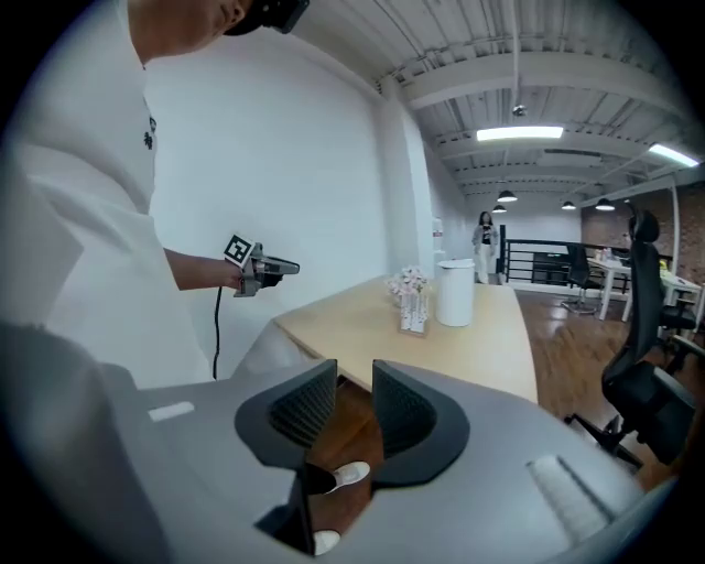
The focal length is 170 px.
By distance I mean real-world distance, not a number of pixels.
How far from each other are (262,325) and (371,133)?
5.791 feet

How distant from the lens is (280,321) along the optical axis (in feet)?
2.395

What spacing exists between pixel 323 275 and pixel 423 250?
3.502 feet

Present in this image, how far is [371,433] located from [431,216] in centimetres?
202.2

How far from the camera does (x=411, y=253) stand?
4.943ft

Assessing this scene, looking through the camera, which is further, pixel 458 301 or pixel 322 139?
pixel 322 139

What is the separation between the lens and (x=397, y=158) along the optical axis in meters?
1.335

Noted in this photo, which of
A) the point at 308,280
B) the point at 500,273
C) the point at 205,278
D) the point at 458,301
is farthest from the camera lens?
the point at 500,273

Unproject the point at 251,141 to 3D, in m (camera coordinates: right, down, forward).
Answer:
(-0.512, -0.681, 0.604)

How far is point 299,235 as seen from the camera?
0.871 metres

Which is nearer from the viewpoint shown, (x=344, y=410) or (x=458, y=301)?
(x=458, y=301)

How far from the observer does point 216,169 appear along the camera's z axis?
52.3 centimetres

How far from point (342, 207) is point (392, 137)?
100.0 centimetres

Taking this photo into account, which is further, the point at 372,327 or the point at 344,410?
the point at 344,410

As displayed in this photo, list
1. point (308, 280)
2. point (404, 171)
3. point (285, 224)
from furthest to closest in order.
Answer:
point (404, 171) → point (308, 280) → point (285, 224)

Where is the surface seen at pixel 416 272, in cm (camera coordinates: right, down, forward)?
(25.2, -2.7, 65.8)

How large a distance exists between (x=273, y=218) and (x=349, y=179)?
2.190 ft

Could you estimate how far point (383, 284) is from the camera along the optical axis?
115.1 cm

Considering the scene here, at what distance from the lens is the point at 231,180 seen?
58.4 centimetres

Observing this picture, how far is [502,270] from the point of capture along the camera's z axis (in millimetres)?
3132

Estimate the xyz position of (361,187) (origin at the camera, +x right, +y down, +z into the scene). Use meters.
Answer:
(0.051, -0.715, 1.208)

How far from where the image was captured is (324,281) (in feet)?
3.317

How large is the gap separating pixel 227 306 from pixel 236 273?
418 mm
